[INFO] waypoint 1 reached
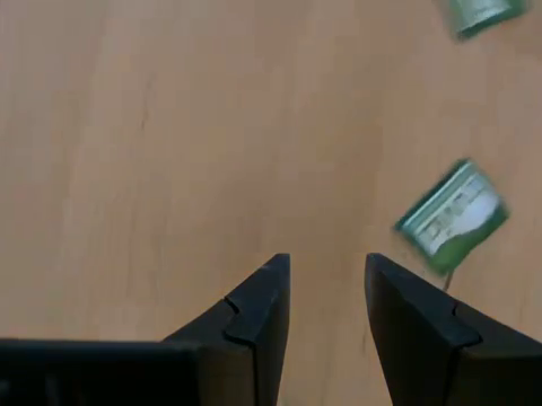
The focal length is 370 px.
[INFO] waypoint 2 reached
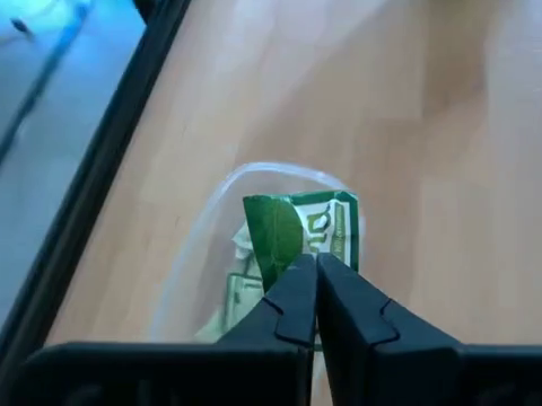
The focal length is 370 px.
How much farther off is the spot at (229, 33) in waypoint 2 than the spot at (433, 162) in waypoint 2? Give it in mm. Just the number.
105
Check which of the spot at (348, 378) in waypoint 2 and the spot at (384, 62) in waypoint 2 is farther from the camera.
spot at (384, 62) in waypoint 2
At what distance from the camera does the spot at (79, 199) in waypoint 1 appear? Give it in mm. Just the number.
176
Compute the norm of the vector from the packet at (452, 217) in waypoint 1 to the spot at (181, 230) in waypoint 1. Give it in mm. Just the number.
139
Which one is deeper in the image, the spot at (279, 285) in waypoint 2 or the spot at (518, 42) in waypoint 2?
spot at (518, 42) in waypoint 2
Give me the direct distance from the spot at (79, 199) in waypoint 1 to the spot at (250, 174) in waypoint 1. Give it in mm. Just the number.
82
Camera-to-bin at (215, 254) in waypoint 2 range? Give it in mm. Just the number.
269
